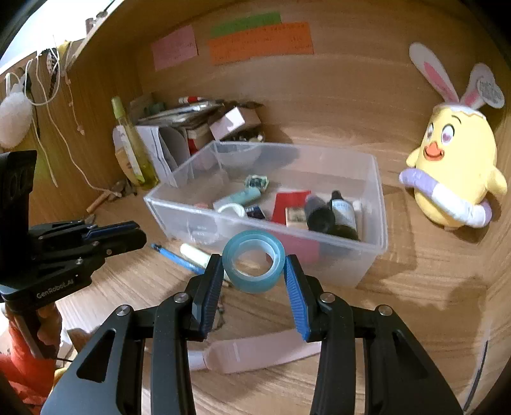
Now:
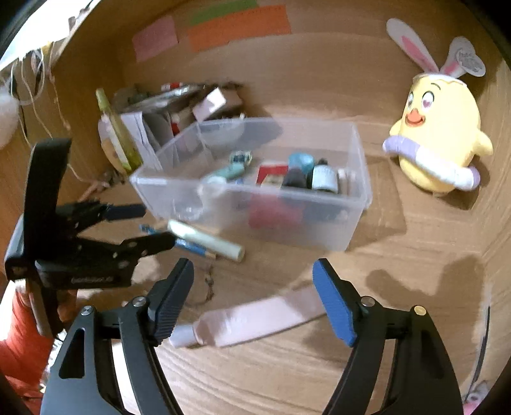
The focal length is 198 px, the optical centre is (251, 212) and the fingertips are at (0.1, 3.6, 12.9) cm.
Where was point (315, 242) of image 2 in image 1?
[327, 276]
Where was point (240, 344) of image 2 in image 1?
[248, 372]
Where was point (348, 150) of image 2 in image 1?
[365, 181]
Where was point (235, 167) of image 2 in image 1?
[251, 191]
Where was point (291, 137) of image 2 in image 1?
[309, 162]
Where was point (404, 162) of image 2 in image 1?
[420, 196]
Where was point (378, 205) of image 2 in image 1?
[391, 240]
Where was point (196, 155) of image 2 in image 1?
[212, 174]
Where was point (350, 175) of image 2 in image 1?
[366, 208]
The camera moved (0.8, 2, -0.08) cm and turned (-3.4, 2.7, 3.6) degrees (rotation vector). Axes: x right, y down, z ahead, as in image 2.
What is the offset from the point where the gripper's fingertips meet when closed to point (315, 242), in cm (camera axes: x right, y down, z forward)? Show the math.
Same point in image 1: (327, 276)
Lens distortion: too large to triangulate
Estimated depth ≈ 18.5 cm
Right of the camera ≈ 6.2 cm
Down from the camera ≈ 2.9 cm
Offset = (right, down, depth) − fingertips = (6.2, 2.9, 18.5) − (0.1, 3.6, 12.9) = (6.1, -0.7, 5.6) cm
Between the fingers? no
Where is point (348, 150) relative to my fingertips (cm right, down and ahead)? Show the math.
Same point in image 1: (365, 181)
Lens distortion: too large to triangulate
Estimated depth ≈ 25.0 cm
Right of the camera ≈ 13.9 cm
Down from the camera ≈ -9.0 cm
Offset = (right, down, depth) − fingertips = (13.9, -9.0, 25.0) − (0.1, 3.6, 12.9) = (13.8, -12.6, 12.1) cm
Between the fingers? no
